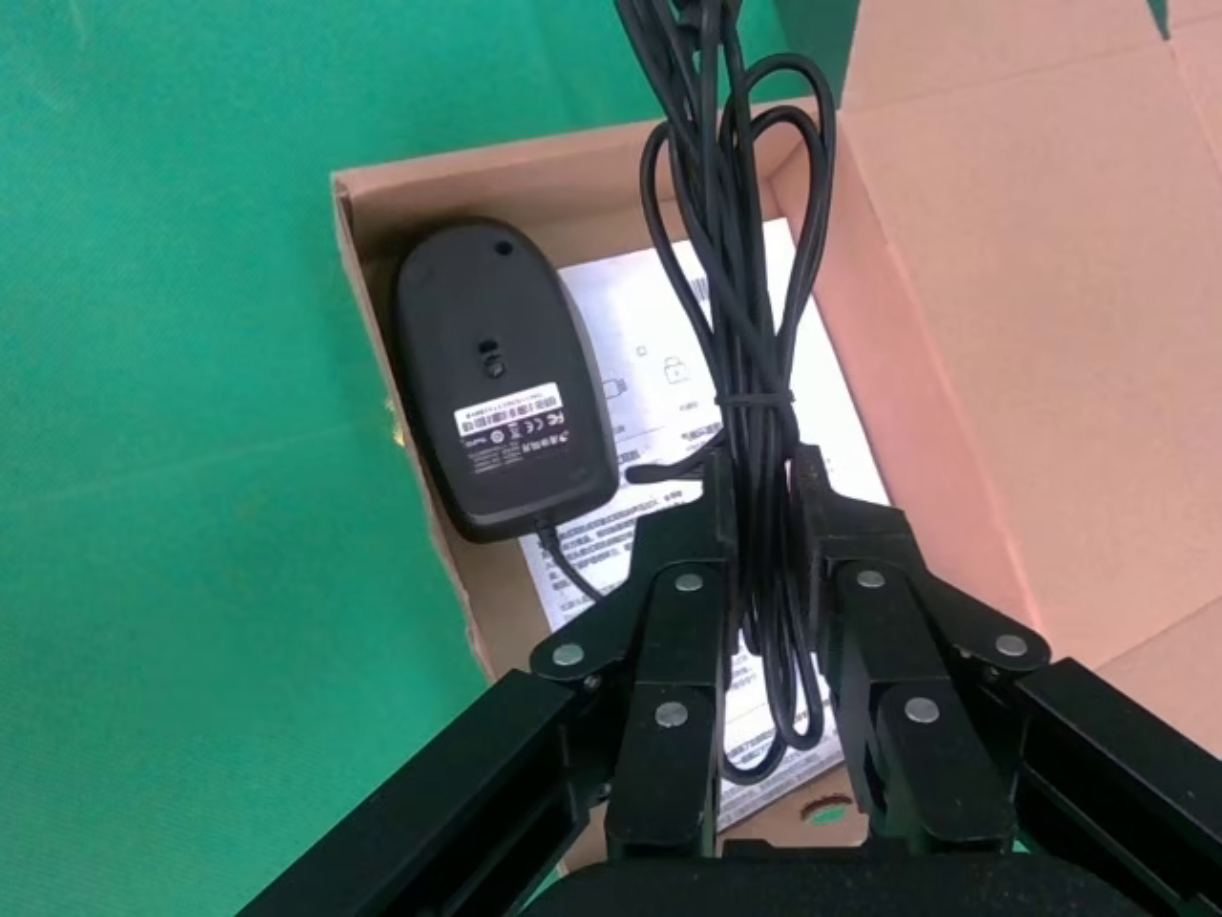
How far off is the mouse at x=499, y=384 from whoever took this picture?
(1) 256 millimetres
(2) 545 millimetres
(1)
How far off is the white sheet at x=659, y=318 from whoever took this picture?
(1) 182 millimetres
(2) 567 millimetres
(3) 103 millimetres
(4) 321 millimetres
(4)
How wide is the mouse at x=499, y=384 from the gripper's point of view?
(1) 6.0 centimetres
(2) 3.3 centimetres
(1)
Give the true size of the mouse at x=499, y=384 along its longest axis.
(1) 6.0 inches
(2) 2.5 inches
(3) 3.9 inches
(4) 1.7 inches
(3)
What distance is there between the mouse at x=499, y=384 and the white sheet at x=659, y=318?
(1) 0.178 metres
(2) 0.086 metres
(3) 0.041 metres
(2)
